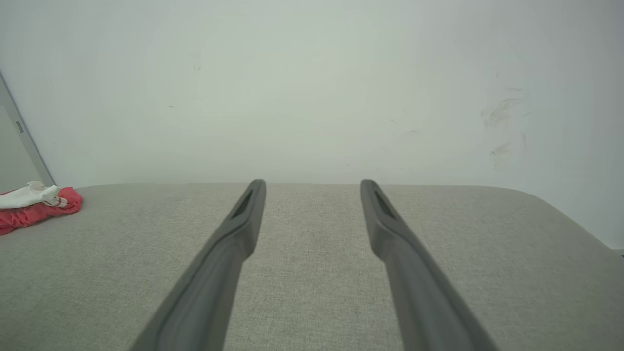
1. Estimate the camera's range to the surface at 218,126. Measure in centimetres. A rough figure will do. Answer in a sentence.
Along the camera's viewing axis, the surface at 218,126 is 65 centimetres out.
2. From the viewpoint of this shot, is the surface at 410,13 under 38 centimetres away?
nope
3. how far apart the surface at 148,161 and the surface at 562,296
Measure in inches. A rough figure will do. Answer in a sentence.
From the surface at 148,161 to the surface at 562,296 it is 37 inches.
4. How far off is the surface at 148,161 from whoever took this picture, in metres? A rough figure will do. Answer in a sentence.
The surface at 148,161 has a depth from the camera of 0.74 metres.
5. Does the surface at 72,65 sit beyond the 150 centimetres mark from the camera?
nope
